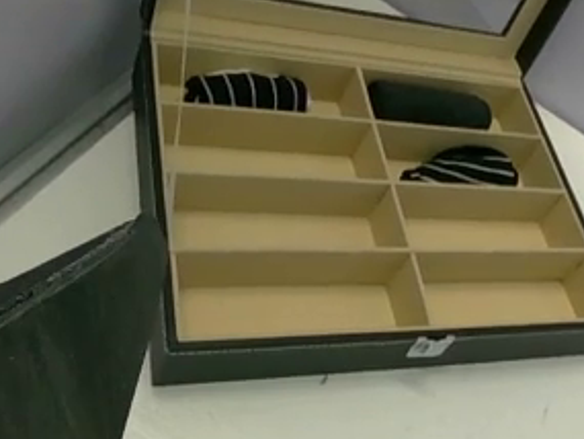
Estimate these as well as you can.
The spot at (105, 437) or the spot at (535, 310), which one's closer?
Answer: The spot at (105, 437)
Give me the range from the camera to the spot at (31, 333).
Answer: ~10.9 centimetres
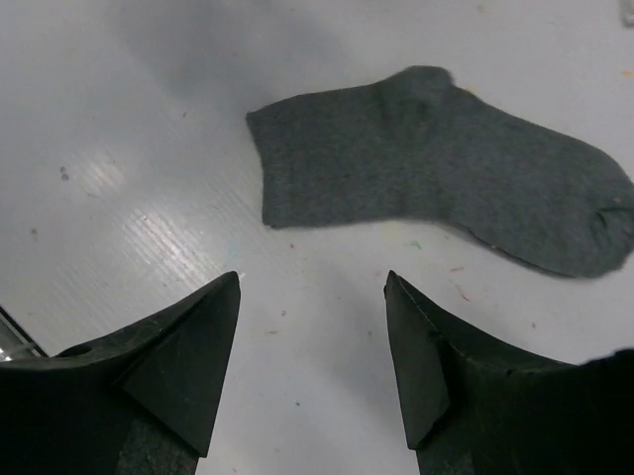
Give me the range from the camera to the spot at (369, 99).
Answer: ~25.1 centimetres
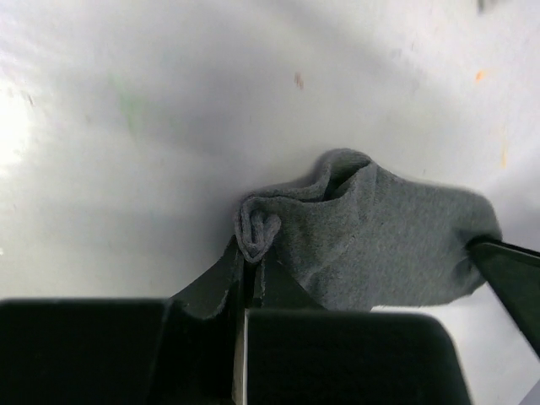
Give me the range from the camera to the spot at (467, 47).
Answer: ~15.9 centimetres
